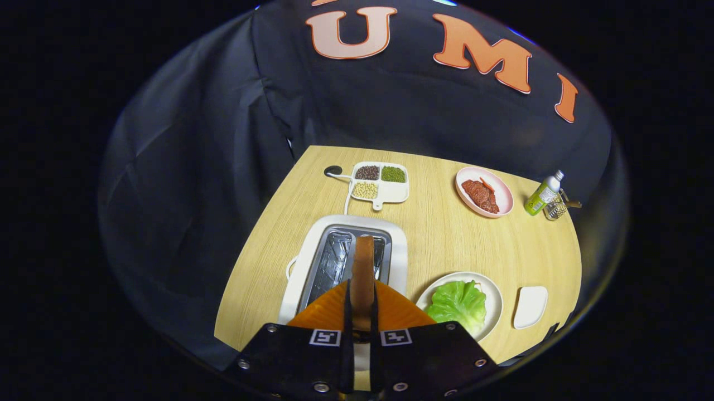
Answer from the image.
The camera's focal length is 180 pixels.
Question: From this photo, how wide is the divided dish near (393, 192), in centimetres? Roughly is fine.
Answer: around 15 centimetres

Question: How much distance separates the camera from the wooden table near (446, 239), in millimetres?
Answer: around 372 millimetres

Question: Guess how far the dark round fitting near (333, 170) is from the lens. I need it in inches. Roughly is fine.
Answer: around 21 inches

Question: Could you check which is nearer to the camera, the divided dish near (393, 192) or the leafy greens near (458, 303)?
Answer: the leafy greens

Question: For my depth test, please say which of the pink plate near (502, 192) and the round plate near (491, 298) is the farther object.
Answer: the pink plate

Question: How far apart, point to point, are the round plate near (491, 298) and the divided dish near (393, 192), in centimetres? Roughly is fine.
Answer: around 37 centimetres

